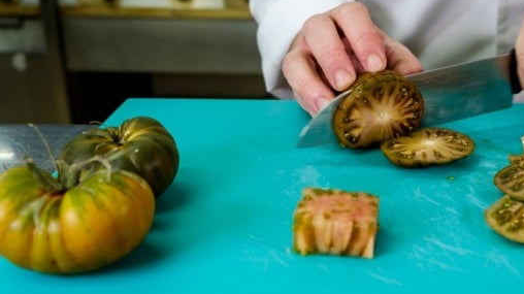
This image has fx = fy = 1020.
Query: Which one is less deep in the scene, the whole tomato at (129, 151) or the chef's knife?
1) the whole tomato
2) the chef's knife
Result: 1
Query: Can you see whether the spot at pixel (322, 98) or the spot at pixel (65, 233) is farther from the camera?
1) the spot at pixel (322, 98)
2) the spot at pixel (65, 233)
Result: 1
Query: How far away does the spot at pixel (302, 72) sit from the point where this was shot?
1) 16 inches
2) 35 inches
Result: 2
Query: How far away from the viewer does the spot at pixel (445, 36) sit?
1) 29 inches
2) 41 inches
3) 59 inches
4) 85 inches
Result: 2
